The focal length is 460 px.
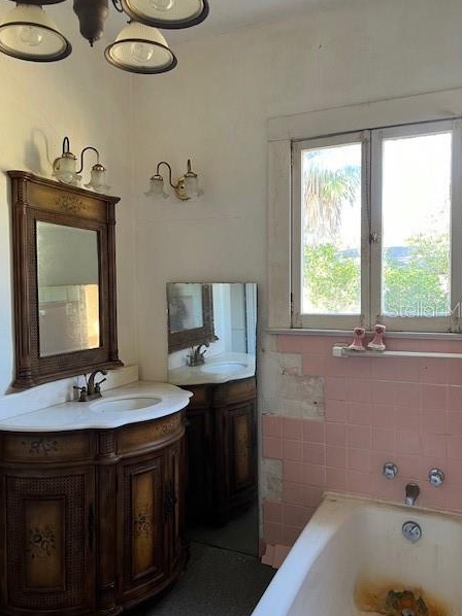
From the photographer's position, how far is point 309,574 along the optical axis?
1629mm

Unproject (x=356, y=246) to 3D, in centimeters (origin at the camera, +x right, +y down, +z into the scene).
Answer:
(60, -29, 219)

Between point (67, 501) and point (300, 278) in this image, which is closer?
point (67, 501)

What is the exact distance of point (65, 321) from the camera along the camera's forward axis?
7.39ft

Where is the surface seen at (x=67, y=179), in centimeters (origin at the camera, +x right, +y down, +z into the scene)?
(-75, -59, 213)

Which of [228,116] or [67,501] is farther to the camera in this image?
[228,116]

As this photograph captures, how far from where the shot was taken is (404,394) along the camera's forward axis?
82.4 inches

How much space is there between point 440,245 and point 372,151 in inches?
21.1

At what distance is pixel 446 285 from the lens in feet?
6.66

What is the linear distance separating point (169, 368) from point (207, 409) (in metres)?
0.33

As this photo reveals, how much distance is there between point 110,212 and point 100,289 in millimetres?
426

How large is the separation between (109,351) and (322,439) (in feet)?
3.95

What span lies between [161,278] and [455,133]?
1.64 metres

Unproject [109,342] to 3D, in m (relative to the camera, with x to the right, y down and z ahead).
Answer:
(-0.66, 0.19, 2.51)

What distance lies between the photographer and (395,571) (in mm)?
2027

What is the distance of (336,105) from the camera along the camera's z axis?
2201 mm

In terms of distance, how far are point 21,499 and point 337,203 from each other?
188 cm

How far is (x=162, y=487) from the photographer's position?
6.82 ft

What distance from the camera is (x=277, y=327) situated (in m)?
2.33

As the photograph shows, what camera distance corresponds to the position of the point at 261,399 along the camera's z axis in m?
2.39

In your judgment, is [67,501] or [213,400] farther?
[213,400]
